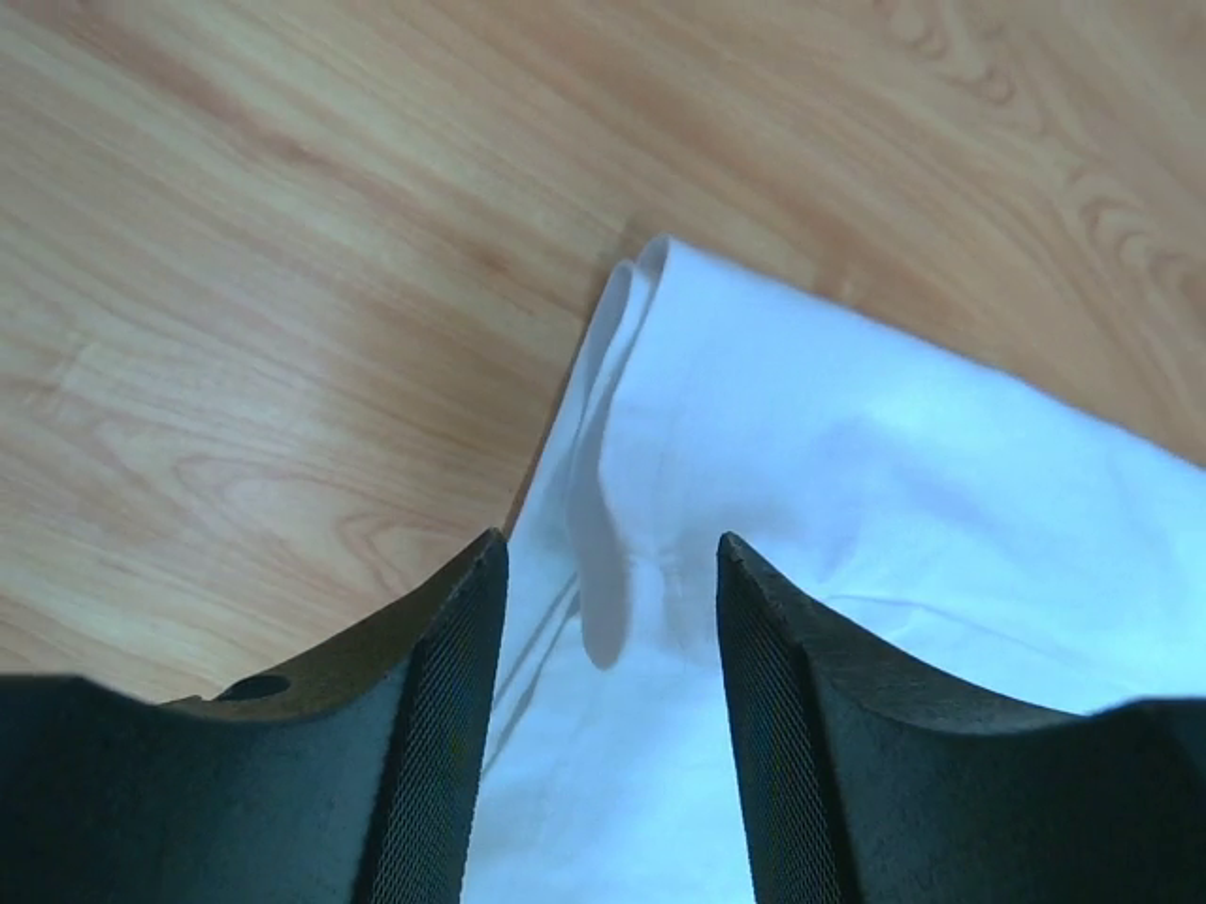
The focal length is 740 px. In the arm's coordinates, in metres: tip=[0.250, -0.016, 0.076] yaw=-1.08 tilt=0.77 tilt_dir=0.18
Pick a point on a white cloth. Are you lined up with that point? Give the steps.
White cloth: at (1010, 537)
Where the gripper would land if it went straight down: (546, 497)
Gap right in the picture ≈ 0.169 m
Gap up in the picture ≈ -0.023 m
Picture right, in the arm's axes = (cos(yaw), sin(yaw)) = (cos(-1.08), sin(-1.08)) = (0.471, -0.882)
Picture up, in the arm's axes = (-sin(yaw), cos(yaw)) = (0.882, 0.471)
Move = gap right · picture right + gap up · picture up = 0.169 · (0.471, -0.882) + (-0.023) · (0.882, 0.471) = (0.059, -0.160) m
New position = tip + move = (0.250, -0.016) + (0.059, -0.160) = (0.309, -0.176) m
Length of the move = √(0.059² + (-0.160)²) = 0.171 m
Lined up (within 0.02 m)? 0.171 ≥ 0.02, so no
